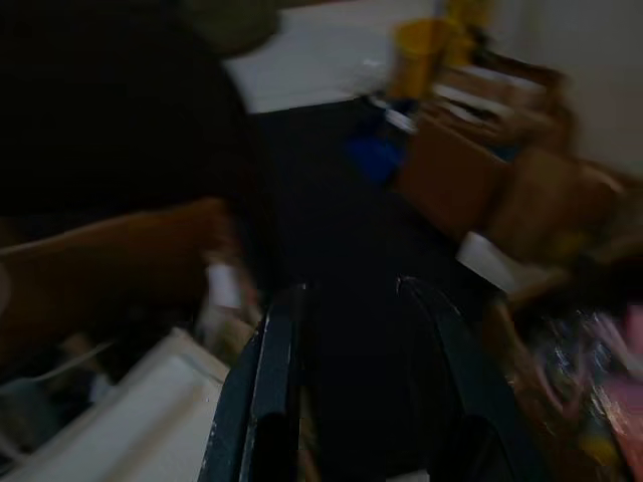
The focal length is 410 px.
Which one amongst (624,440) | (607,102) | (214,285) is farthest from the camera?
(607,102)

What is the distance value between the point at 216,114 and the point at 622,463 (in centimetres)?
48.3

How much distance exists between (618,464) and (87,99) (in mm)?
570

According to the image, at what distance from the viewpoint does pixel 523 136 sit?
818 millimetres

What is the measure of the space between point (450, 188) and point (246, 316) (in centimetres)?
73.4

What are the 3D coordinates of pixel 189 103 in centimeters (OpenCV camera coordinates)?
(-10.7, -10.7, 33.3)

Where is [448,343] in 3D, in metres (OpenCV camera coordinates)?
(0.024, 0.020, 0.077)

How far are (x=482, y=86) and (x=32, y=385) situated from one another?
865 mm

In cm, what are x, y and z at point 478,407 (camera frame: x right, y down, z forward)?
(2.6, 2.8, 6.6)

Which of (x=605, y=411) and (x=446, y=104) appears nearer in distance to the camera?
(x=605, y=411)

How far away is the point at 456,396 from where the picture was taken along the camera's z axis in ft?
0.223

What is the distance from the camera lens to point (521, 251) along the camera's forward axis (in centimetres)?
80.4

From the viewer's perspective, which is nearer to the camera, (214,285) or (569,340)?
(214,285)

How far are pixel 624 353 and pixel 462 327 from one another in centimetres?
46.2

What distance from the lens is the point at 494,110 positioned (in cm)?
80.9

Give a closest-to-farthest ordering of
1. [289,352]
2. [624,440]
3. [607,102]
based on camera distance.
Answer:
[289,352], [624,440], [607,102]

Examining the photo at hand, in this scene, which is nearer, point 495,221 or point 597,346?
point 597,346

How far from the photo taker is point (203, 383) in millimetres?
277

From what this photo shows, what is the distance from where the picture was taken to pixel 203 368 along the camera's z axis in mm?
280

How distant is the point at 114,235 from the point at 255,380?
31.2 cm

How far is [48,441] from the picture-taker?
25.9 cm

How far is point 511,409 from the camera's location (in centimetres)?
6.8

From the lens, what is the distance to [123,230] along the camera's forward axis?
339 millimetres
